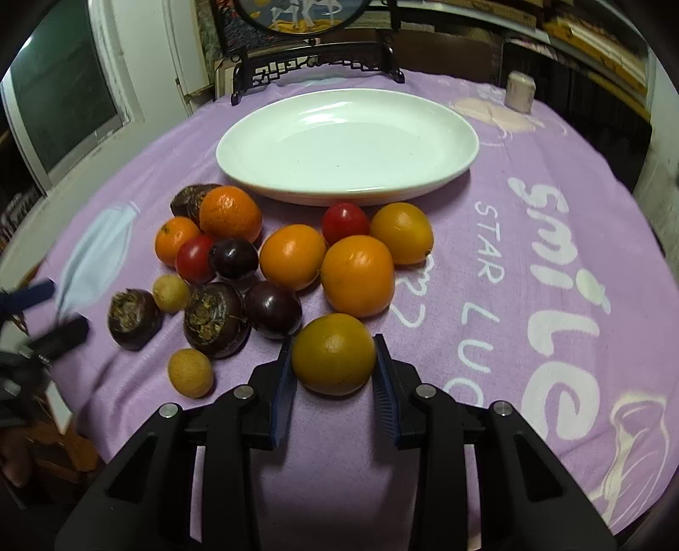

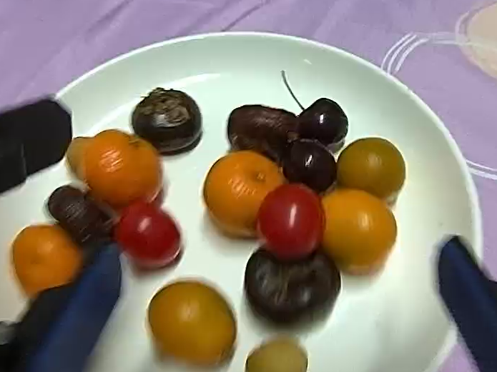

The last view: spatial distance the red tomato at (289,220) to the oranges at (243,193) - 31mm
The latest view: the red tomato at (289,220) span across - 28mm
